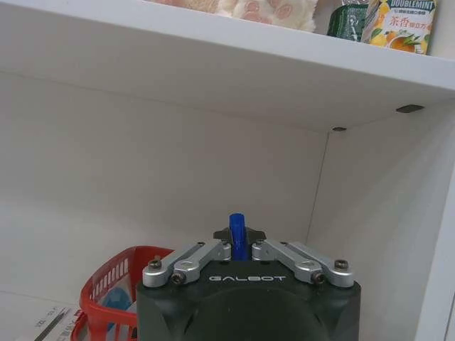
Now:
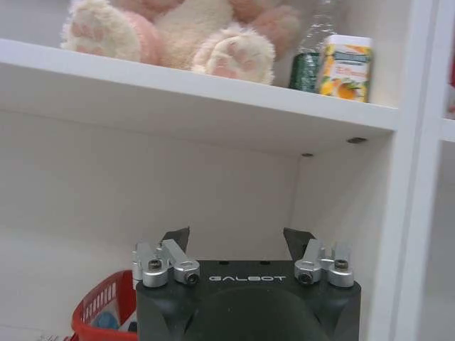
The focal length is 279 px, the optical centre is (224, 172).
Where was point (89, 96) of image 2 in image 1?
[97, 51]
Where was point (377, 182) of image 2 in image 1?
[437, 158]
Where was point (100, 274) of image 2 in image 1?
[112, 249]
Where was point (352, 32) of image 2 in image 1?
out of view
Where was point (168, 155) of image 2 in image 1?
[184, 126]
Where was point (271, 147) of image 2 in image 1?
[299, 118]
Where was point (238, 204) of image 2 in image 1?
[258, 182]
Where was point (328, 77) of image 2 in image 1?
[379, 30]
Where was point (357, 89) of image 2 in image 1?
[415, 45]
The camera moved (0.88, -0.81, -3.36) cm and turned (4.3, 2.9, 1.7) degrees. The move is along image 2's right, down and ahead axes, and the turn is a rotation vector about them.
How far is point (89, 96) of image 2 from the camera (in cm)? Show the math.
Same point in image 1: (97, 51)
Lens distortion: small
Corrected for the turn = (97, 51) rotated by (-4.3, -2.9, -1.7) degrees = (80, 76)
Parallax in y = 76 - 96 = -20 px
Pixels from centre = 76 - 172 = -96 px
Depth = (focal length × move down - pixels from centre × move ahead) / parallax = (279 × (-0.81) - (-96) × (-3.36)) / (-20) = (-225.99 - 322.56) / (-20) = -548.55 / (-20) = 27.4 cm
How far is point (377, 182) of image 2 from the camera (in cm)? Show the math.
Same point in image 1: (437, 158)
Lens distortion: small
Corrected for the turn = (437, 158) rotated by (-4.3, -2.9, -1.7) degrees = (415, 173)
Parallax in x = 415 - 377 = 38 px
Pixels from centre = 415 - 224 = 191 px
Depth = (focal length × move right - pixels from centre × move ahead) / parallax = (279 × 0.88 - 191 × (-3.36)) / 38 = (245.52 - (-641.76)) / 38 = 887.28 / 38 = 23.3 cm
